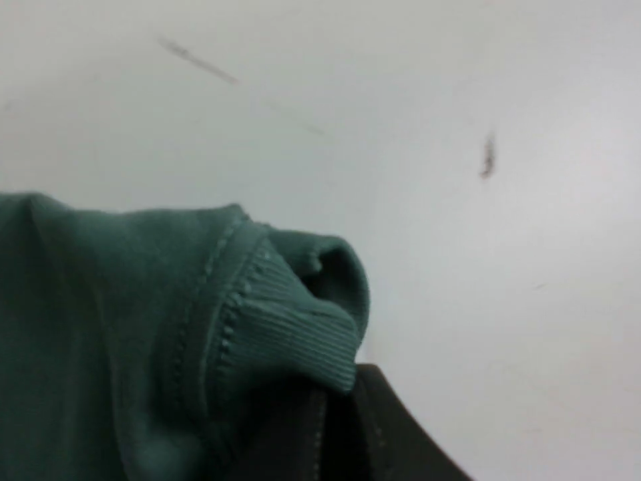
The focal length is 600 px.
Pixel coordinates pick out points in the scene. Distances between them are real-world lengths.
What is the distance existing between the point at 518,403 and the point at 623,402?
0.047m

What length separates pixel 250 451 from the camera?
0.273ft

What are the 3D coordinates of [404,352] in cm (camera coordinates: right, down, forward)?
(3.6, 4.8, 26.0)

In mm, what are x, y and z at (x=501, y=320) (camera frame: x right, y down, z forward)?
(79, 35, 265)

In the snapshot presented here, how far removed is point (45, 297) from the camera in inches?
7.92

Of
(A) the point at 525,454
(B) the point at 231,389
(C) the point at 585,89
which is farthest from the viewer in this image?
(C) the point at 585,89

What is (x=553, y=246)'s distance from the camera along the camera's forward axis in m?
0.272

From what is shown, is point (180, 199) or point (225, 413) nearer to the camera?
point (225, 413)

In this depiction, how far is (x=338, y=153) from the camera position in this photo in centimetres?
27.2

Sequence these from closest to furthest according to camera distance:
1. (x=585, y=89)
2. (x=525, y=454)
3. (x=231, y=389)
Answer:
(x=231, y=389), (x=525, y=454), (x=585, y=89)

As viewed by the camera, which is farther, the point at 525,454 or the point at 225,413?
the point at 525,454

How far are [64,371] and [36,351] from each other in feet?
0.051

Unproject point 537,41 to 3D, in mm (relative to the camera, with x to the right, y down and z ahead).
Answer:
(101, -92, 286)

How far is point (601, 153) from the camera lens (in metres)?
0.280

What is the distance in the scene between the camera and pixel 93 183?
10.37 inches

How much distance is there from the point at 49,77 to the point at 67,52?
0.046 feet

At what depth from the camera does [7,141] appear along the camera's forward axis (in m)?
0.264

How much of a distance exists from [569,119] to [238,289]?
0.739 ft

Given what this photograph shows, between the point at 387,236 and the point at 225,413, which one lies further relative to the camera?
the point at 387,236

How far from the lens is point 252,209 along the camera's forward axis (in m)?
0.266

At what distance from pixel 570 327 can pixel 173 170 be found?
7.36 inches

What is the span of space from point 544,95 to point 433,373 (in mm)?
137

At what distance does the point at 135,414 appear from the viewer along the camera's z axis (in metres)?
0.118
